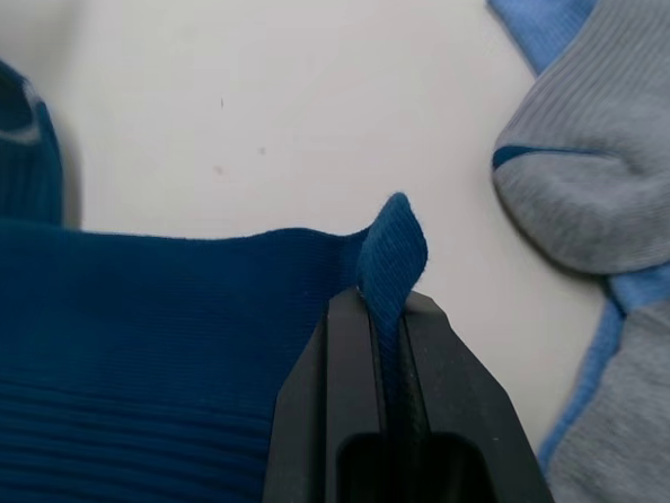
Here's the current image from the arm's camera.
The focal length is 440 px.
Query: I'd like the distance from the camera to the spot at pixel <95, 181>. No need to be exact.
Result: 15 cm, roughly.
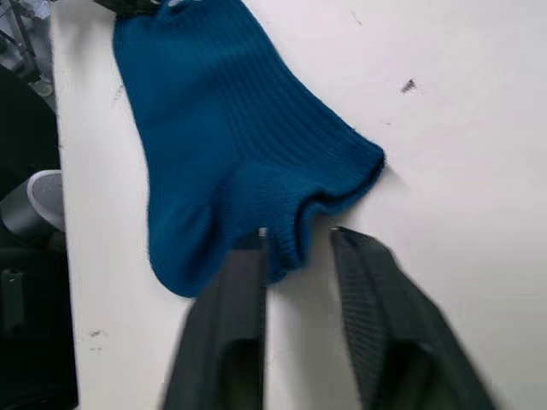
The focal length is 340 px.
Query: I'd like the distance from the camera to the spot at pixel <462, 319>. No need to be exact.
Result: 9 cm, roughly.
